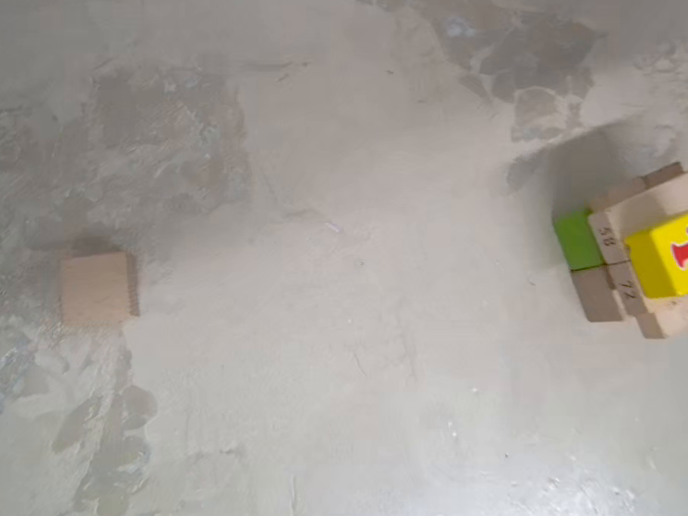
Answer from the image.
1. After a pan to centre the plain tan cube near (99,279) that goes twice as far as needed, on which side of centre does the plain tan cube near (99,279) end up, left or right?
[a] left
[b] right
b
2. From the viewpoint of someone looking out from the camera, is the plain tan cube near (99,279) on their left or right?
[a] right
[b] left
b
3. Cutting a strip off one side of this photo to lose the lime-green brick near (572,229) but keep the yellow cube near (677,260), which side should I cut, right or left?
[a] left
[b] right
a
4. If you're looking at the lime-green brick near (572,229) in the image and want to look at the yellow cube near (677,260) next, which way do you shift your gaze, right or left?
[a] left
[b] right
b
